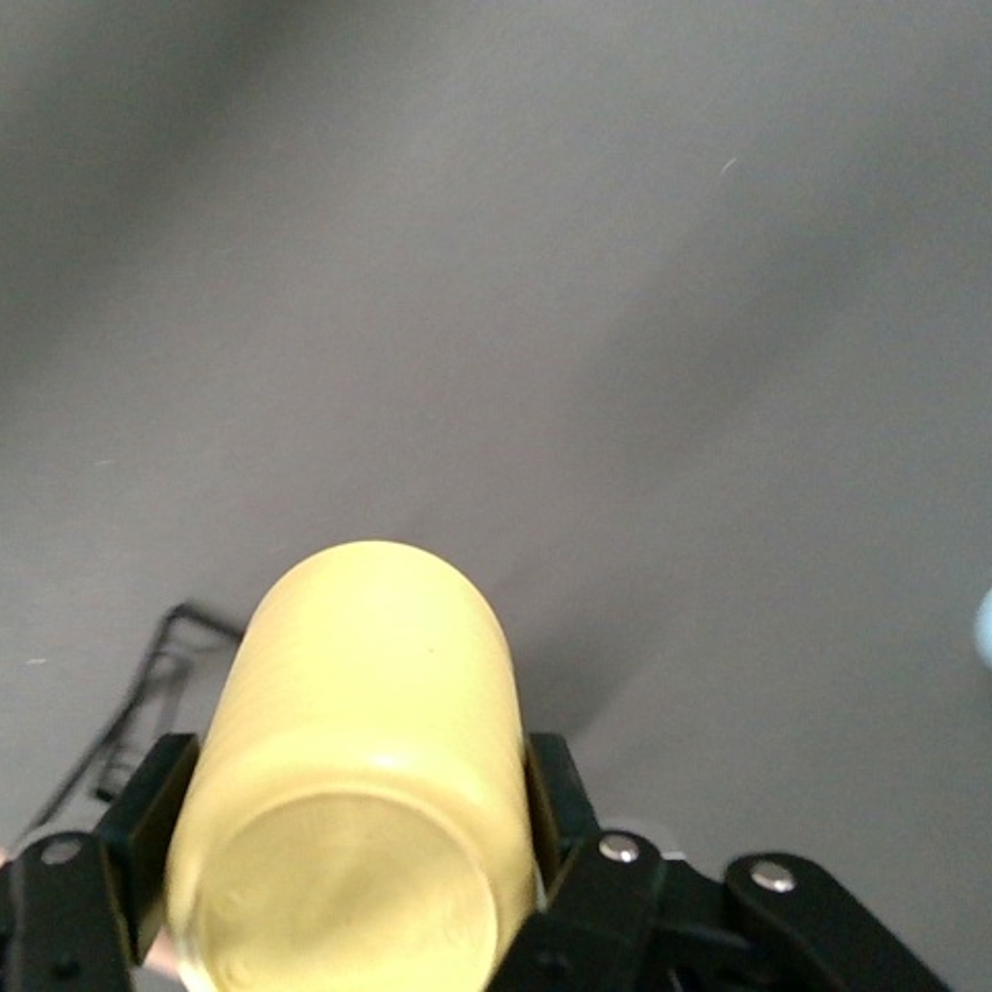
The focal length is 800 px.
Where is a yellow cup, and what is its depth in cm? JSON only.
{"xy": [354, 852], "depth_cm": 12.0}
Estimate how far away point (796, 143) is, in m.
0.436
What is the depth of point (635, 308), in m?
0.448
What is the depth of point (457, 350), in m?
0.450
